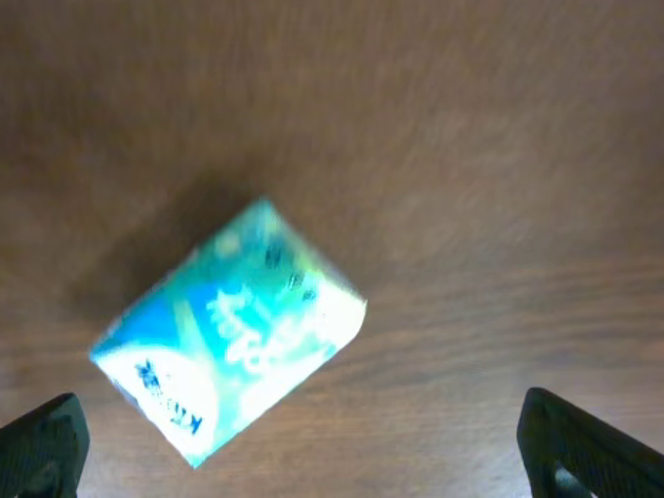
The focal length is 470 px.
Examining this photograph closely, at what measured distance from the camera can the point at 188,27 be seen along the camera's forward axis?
160mm

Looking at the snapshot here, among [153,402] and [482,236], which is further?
[482,236]

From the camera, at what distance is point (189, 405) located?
0.143 m

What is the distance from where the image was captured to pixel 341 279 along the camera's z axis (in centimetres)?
15.3

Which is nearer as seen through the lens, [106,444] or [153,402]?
[153,402]

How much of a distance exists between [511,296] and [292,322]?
84 millimetres

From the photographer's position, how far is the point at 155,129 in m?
0.162

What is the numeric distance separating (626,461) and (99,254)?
6.38 inches

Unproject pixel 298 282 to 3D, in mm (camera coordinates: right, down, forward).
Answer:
(-11, 10, 144)

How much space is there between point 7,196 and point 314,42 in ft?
0.405

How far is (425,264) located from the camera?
172 millimetres

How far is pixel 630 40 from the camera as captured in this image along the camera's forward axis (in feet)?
0.556

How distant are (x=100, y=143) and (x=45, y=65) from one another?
0.034 meters

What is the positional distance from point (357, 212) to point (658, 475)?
0.119 meters

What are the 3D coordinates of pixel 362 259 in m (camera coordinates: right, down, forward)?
(0.011, 0.004, 0.170)

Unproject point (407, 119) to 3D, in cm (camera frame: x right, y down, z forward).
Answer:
(2.6, -4.6, 16.7)

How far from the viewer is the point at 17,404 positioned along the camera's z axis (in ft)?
0.547

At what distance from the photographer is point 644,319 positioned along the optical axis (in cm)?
17.8

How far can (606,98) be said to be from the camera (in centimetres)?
17.1

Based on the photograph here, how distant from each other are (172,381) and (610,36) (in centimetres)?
19.0
